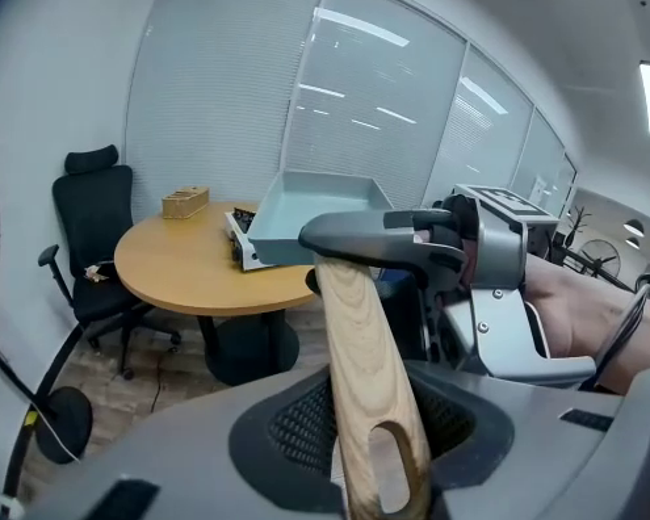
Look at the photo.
Query: The surface at (464, 133) is how far from the camera? Answer in cm. Answer in JSON.
Result: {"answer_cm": 113.1}
Query: The surface at (271, 130) is how far from the camera? Answer in cm. Answer in JSON.
Result: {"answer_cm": 105.2}
Query: The surface at (238, 171) is how far from the camera? Answer in cm. Answer in JSON.
Result: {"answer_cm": 112.7}
Query: The surface at (367, 101) is how far from the camera? Answer in cm. Answer in JSON.
Result: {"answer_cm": 101.9}
